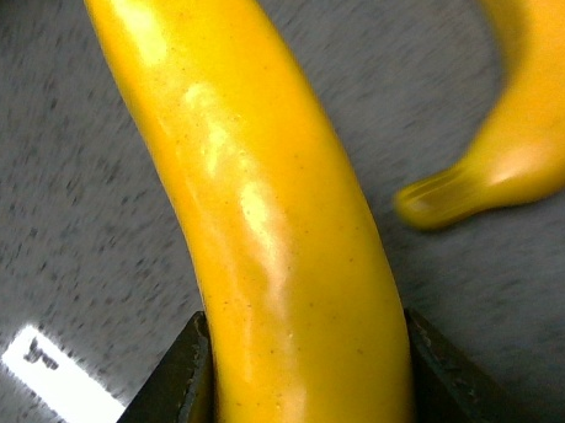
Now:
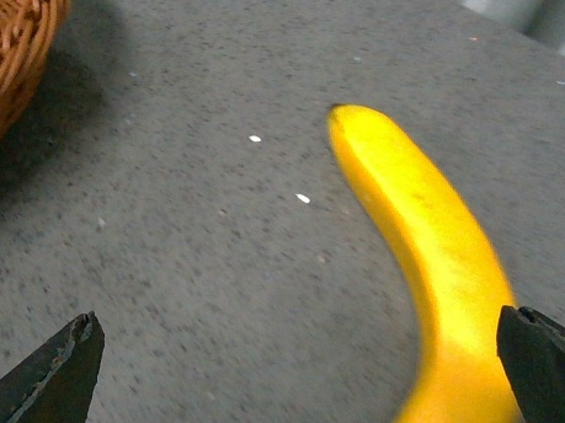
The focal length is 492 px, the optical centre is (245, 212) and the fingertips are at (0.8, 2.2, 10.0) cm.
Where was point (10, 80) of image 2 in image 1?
out of view
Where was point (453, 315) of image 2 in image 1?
[550, 7]
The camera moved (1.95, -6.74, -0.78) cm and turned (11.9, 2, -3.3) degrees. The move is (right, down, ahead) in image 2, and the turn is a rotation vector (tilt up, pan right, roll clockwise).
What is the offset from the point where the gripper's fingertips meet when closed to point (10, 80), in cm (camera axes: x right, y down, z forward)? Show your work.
Match in image 1: out of view, so can't triangulate
Depth by eye ≈ 20.5 cm
Right of the camera = (x - centre x) · depth / focal length = (10 - 245) · 20.5 / 492 = -9.8 cm
Down from the camera = (y - centre y) · depth / focal length = (80 - 212) · 20.5 / 492 = -5.5 cm
Offset = (right, down, depth) - fingertips = (-9.8, -5.5, 20.5) - (0.8, 2.2, 10.0) = (-10.6, -7.7, 10.5) cm
Between the fingers? no
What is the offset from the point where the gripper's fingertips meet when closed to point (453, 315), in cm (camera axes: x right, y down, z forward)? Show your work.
Match in image 1: (550, 7)
Lens distortion: small
Without the rotation = (550, 7) rotated by (-11.9, -2, 3.3) degrees = (518, 137)
Parallax in y = 137 - 315 = -178 px
Pixels from centre = 137 - 212 = -75 px
Depth = (focal length · move down - pixels from centre · move ahead) / parallax = (492 · (-6.74) - (-75) · (-0.78)) / (-178) = (-3316.08 - 58.5) / (-178) = -3374.58 / (-178) = 19.0 cm
Right of the camera = (x - centre x) · depth / focal length = (453 - 245) · 19.0 / 492 = 8.0 cm
Down from the camera = (y - centre y) · depth / focal length = (315 - 212) · 19.0 / 492 = 4.0 cm
Offset = (right, down, depth) - fingertips = (8.0, 4.0, 19.0) - (0.8, 2.2, 10.0) = (7.2, 1.8, 9.0) cm
Between the fingers? no
